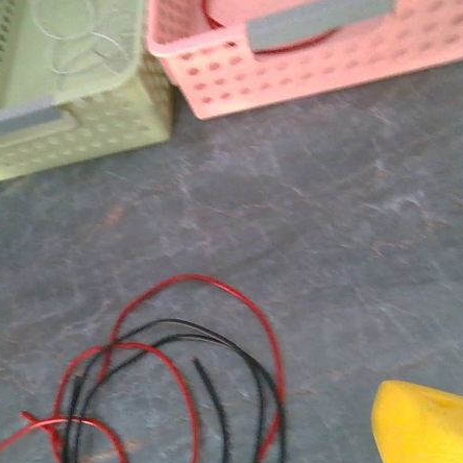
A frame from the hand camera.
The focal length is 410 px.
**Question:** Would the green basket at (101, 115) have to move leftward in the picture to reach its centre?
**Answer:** no

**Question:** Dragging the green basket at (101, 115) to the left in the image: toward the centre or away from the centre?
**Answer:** away from the centre

